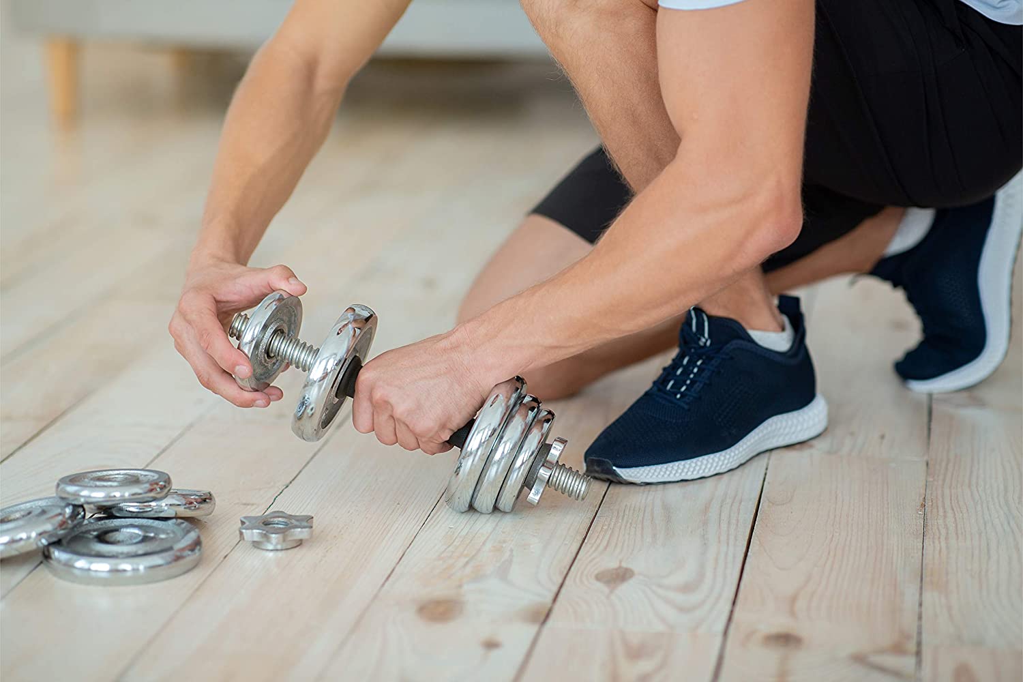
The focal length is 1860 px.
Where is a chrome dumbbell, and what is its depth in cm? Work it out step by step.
Location: (481, 442)
Opposite edges: (232, 322), (585, 491)
Size in the image = sqrt((585 - 232)**2 + (491 - 322)**2) = 391 px
Actual size ~ 37.7 cm
Distance = focal length * actual size / size in the image = 1860 * 37.7 / 391 = 179.3 cm
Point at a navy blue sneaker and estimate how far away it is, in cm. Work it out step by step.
Location: (714, 405)
Opposite edges: (587, 472), (808, 356)
Size in the image = sqrt((808 - 587)**2 + (472 - 356)**2) = 250 px
Actual size ~ 27.0 cm
Distance = focal length * actual size / size in the image = 1860 * 27.0 / 250 = 200.9 cm
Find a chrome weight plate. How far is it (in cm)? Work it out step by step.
Location: (125, 551)
Opposite edges: (43, 557), (200, 545)
Size in the image = sqrt((200 - 43)**2 + (557 - 545)**2) = 157 px
Actual size ~ 14.7 cm
Distance = focal length * actual size / size in the image = 1860 * 14.7 / 157 = 174.2 cm
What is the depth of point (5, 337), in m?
2.43
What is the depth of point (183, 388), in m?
2.25
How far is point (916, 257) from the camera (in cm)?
225.5
